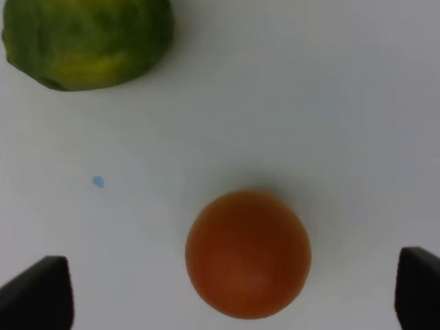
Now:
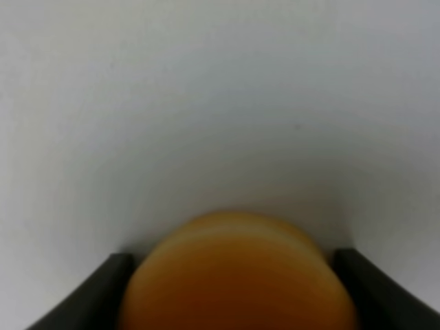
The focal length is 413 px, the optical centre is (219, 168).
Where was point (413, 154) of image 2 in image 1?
[328, 170]
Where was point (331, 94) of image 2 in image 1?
[291, 143]
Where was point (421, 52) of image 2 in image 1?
[326, 127]
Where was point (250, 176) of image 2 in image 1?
[257, 178]
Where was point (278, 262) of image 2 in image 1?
[268, 198]
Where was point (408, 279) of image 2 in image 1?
[332, 234]
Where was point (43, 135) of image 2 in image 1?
[167, 157]
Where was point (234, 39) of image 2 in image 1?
[251, 119]
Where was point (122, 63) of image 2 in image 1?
[205, 127]
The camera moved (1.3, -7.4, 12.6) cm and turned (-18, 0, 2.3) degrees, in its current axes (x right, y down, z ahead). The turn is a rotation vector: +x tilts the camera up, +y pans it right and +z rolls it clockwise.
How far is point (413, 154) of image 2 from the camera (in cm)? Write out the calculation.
Match in image 1: (328, 170)
Lens distortion: small
With the camera's turn undone = (328, 170) rotated by (18, 0, -2.3) degrees = (331, 31)
Shift in y = 31 - 154 = -123 px
Pixels from centre = 31 - 168 = -137 px
Depth = (focal length × move down - pixels from centre × move ahead) / shift = (413 × (-7.4) - (-137) × 12.6) / (-123) = (-3056.2 - (-1726.2)) / (-123) = -1330 / (-123) = 10.8 cm
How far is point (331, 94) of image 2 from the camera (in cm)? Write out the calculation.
Match in image 1: (291, 143)
Lens distortion: small
With the camera's turn undone = (291, 143) rotated by (18, 0, -2.3) degrees = (292, 2)
Shift in y = 2 - 94 = -92 px
Pixels from centre = 2 - 168 = -166 px
Depth = (focal length × move down - pixels from centre × move ahead) / shift = (413 × (-7.4) - (-166) × 12.6) / (-92) = (-3056.2 - (-2091.6)) / (-92) = -964.6 / (-92) = 10.5 cm
